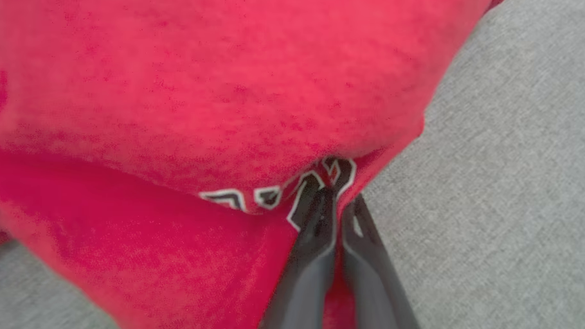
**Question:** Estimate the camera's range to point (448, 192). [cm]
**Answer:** 11.4

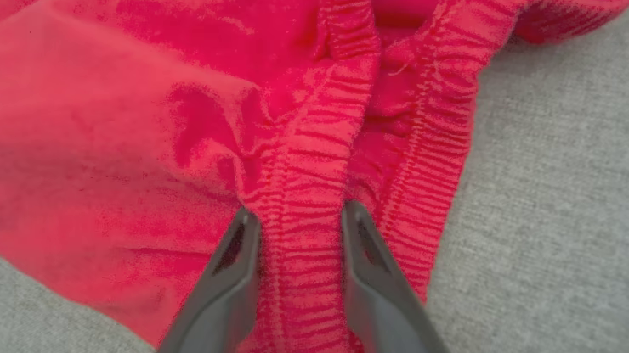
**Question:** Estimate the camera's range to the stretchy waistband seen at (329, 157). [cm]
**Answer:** 10.4

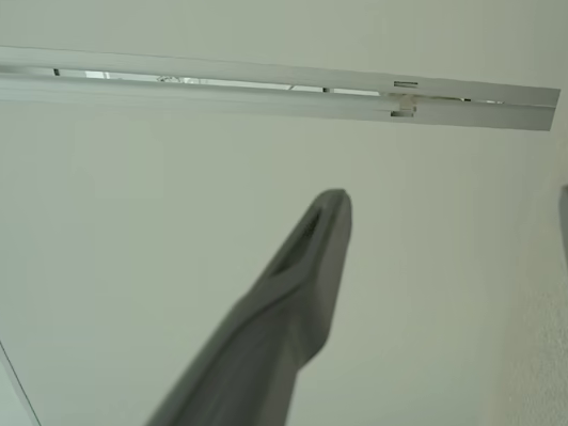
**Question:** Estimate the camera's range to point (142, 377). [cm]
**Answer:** 126.8

